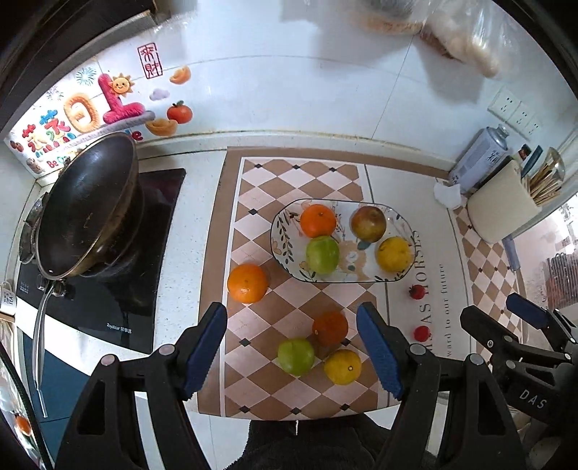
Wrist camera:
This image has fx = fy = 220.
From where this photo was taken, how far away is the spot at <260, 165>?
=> 46.7 centimeters
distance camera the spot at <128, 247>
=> 32.2 centimeters
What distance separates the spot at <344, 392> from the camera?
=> 30.5 centimeters
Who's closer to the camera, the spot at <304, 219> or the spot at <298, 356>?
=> The spot at <298, 356>
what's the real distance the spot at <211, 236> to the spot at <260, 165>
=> 19.3 centimeters
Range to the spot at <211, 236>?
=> 39.7 centimeters
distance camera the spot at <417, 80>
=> 29.1 centimeters
